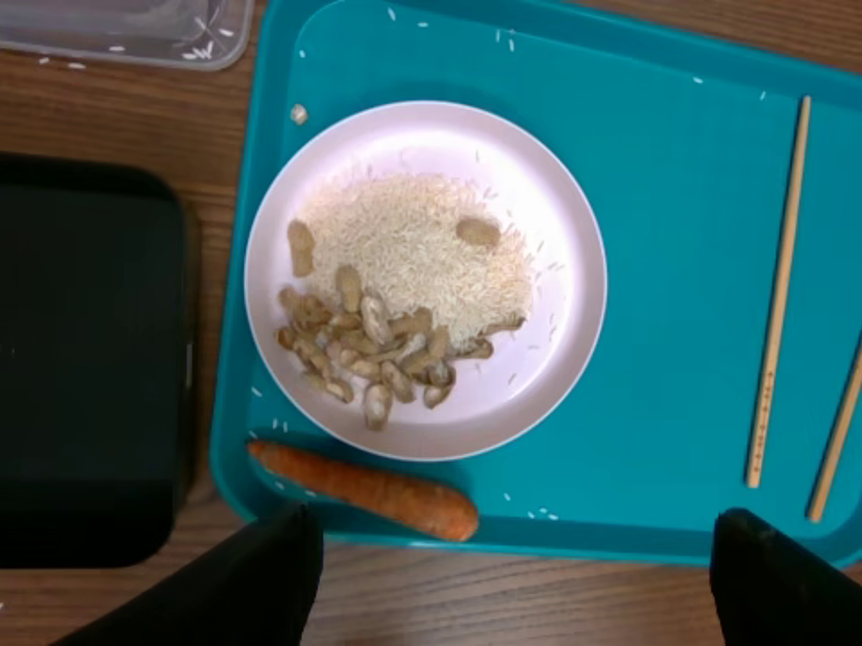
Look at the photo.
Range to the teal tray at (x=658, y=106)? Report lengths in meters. 0.34 meters.
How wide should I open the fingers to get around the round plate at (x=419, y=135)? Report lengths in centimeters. 19 centimeters.
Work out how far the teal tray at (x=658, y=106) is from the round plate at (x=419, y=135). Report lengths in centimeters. 14 centimeters.
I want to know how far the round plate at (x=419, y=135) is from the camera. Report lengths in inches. 12 inches.
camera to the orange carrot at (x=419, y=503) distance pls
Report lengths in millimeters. 304 millimeters.
